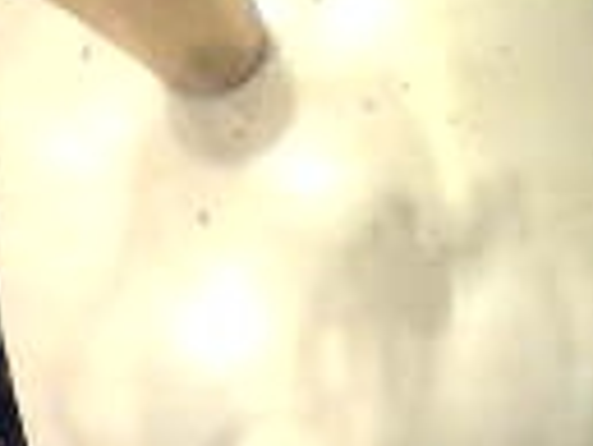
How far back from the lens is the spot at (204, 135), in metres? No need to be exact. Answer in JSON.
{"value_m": 0.29}
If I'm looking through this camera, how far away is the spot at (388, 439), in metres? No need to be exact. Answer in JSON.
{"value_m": 0.25}
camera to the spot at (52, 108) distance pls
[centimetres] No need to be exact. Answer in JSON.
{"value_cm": 31}
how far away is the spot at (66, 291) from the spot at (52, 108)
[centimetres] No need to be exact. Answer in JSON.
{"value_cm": 21}
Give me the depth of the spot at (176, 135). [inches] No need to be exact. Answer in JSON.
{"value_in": 11}
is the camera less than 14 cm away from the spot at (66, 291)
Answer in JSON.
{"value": false}
